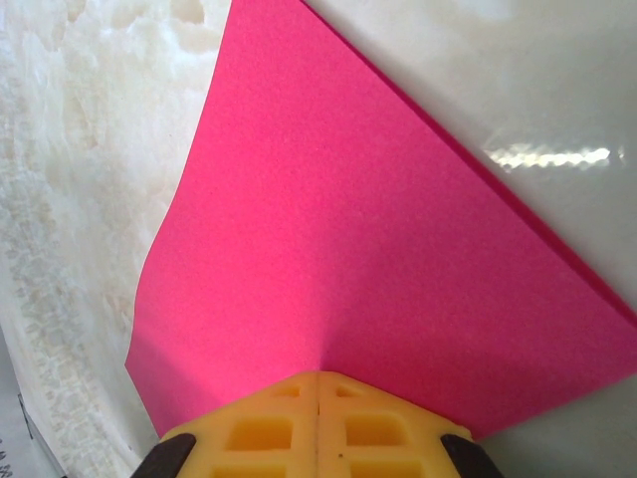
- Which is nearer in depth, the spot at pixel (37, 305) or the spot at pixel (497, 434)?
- the spot at pixel (497, 434)
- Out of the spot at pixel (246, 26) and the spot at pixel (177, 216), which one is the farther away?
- the spot at pixel (177, 216)
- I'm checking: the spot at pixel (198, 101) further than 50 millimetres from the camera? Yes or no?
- yes
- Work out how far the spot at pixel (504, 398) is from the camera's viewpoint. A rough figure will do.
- 62 millimetres
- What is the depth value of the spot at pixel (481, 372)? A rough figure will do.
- 64 millimetres
